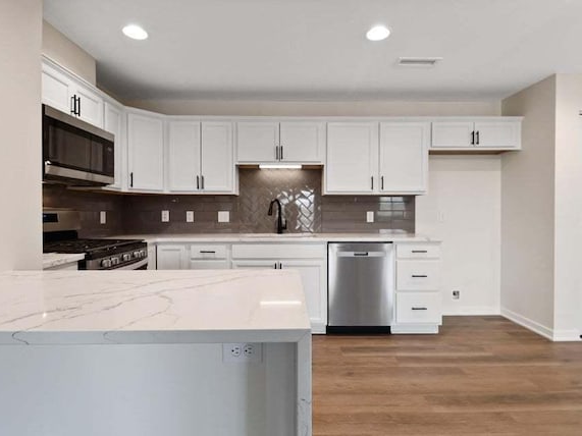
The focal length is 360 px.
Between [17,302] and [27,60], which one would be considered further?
[27,60]

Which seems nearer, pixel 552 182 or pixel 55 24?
pixel 55 24

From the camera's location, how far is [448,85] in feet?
11.7

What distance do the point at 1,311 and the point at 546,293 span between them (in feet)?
13.2

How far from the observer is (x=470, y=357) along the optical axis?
2.91 m

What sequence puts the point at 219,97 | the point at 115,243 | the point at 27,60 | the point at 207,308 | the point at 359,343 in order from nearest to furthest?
the point at 207,308
the point at 27,60
the point at 115,243
the point at 359,343
the point at 219,97

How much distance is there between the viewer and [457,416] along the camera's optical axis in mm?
2068

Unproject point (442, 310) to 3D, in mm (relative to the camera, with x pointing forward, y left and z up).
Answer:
(4091, -1740, -1057)

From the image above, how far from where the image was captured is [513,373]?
261 cm

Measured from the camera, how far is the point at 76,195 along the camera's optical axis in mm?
3121

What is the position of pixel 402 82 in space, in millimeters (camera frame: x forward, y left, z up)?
(3465, -1079, 1321)

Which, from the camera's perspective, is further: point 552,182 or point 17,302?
point 552,182

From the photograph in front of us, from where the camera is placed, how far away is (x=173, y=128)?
144 inches

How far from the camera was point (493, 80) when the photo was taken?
11.4 feet

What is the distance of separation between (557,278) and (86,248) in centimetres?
393

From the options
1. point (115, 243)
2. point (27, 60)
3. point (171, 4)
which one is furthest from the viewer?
point (115, 243)

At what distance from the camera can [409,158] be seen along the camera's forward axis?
12.1ft

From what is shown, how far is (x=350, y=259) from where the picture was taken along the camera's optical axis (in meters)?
3.42

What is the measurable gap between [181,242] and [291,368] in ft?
8.55

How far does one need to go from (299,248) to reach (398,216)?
132 cm

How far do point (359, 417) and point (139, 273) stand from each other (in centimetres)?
148

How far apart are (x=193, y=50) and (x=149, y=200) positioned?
6.04ft

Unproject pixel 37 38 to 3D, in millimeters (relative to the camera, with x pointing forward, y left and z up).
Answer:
(1762, 1263, 895)
